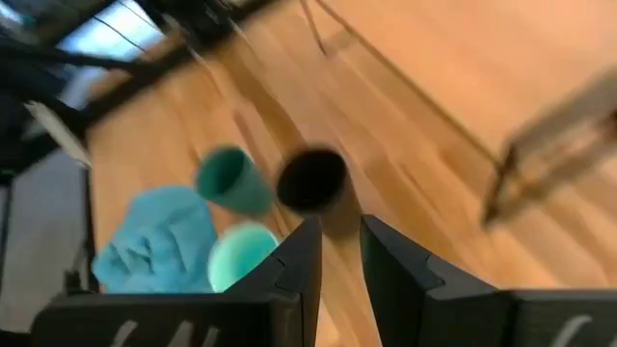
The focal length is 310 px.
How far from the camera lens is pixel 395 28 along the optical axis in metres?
0.348

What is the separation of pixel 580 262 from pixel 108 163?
777 mm

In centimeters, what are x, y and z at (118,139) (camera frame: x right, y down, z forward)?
(-42.0, -7.6, 66.6)

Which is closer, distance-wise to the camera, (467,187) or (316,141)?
(467,187)

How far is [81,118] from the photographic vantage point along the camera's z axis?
70.1 centimetres

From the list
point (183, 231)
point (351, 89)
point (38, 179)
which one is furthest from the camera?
point (38, 179)

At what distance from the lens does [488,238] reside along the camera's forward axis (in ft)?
1.169

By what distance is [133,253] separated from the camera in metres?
0.467

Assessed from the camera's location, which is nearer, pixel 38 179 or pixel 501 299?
pixel 501 299

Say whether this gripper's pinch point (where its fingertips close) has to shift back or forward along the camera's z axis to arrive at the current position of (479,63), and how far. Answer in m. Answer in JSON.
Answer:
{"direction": "forward", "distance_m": 0.185}

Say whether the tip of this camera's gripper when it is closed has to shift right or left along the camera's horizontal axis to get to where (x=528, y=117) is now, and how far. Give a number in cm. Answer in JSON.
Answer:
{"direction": "right", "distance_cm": 16.6}

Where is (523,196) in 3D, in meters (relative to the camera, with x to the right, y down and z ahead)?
(0.247, 0.025, 0.364)

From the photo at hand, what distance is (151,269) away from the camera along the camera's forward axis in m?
0.455

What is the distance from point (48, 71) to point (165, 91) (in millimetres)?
270

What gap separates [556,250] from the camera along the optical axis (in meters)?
0.330

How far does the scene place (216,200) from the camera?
0.376m

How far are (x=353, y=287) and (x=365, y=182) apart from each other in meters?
0.141

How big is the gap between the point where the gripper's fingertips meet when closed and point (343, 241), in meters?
0.308

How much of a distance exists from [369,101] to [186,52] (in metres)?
0.460

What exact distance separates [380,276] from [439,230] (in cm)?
32.5

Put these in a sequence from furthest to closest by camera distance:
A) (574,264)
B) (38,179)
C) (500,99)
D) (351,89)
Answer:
1. (38,179)
2. (351,89)
3. (574,264)
4. (500,99)

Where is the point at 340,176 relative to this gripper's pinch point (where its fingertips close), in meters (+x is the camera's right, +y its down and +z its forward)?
(0.018, -0.016, 0.222)

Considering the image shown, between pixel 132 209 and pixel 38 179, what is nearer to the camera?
pixel 132 209

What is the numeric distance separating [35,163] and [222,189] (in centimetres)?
60.1

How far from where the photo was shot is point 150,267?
460mm

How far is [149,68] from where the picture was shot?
0.694 meters

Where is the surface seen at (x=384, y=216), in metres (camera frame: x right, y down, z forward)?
(0.091, 0.054, 0.406)
